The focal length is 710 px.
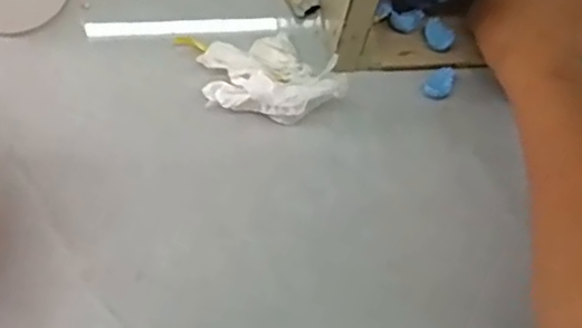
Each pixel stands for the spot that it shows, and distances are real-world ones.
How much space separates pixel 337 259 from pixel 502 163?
0.463 feet

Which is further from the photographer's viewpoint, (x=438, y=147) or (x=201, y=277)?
(x=438, y=147)

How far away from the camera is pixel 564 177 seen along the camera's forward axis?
0.43 metres

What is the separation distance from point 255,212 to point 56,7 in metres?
0.23

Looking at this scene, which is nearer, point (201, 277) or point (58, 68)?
point (201, 277)

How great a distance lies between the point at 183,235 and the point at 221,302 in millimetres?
53

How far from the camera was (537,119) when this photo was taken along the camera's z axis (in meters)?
0.46

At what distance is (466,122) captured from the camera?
1.777ft

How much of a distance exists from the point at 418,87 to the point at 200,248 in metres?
0.21

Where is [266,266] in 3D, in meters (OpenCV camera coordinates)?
(-0.017, 0.073, 0.501)

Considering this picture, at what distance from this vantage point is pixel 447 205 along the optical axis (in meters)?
0.52

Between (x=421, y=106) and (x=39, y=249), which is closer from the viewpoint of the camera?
(x=39, y=249)

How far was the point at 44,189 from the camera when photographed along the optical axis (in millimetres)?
490

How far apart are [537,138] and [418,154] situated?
3.89 inches

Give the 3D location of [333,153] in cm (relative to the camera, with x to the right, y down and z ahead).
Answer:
(3.2, -0.8, 53.2)

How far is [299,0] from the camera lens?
581 millimetres

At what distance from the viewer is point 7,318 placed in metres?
0.45

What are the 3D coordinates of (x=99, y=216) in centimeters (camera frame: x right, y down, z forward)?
(-13.2, 3.7, 48.5)

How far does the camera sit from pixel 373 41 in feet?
1.84

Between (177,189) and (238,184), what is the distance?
0.04 meters

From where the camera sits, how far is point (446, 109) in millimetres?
547
